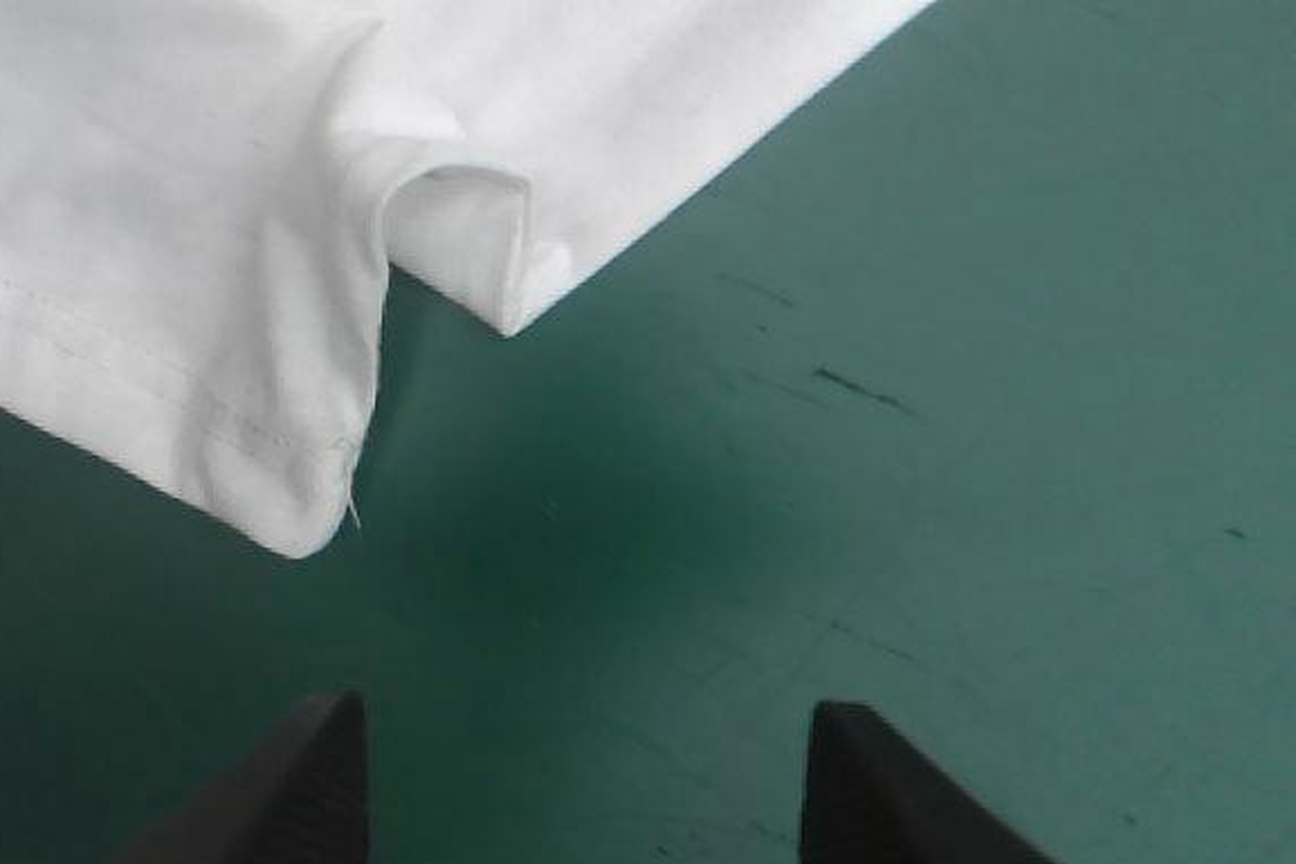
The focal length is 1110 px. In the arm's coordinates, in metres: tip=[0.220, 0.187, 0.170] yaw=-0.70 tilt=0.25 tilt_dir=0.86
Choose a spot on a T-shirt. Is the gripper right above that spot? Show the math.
T-shirt: pixel (140, 212)
Spot straight below the gripper: (580, 600)
Error right in the image ≈ -0.081 m
Error up in the image ≈ 0.072 m
Image right, in the arm's axes = (cos(yaw), sin(yaw)) = (cos(-0.70), sin(-0.70)) = (0.765, -0.644)
Image up, in the arm's axes = (-sin(yaw), cos(yaw)) = (0.644, 0.765)
Move = error right × image right + error up × image up = -0.081 × (0.765, -0.644) + 0.072 × (0.644, 0.765) = (-0.016, 0.107) m
Goal = tip + move = (0.220, 0.187) + (-0.016, 0.107) = (0.204, 0.294) m
Distance to move = √((-0.016)² + 0.107²) = 0.108 m
Lined up (within 0.02 m)? 0.108 ≥ 0.02, so no
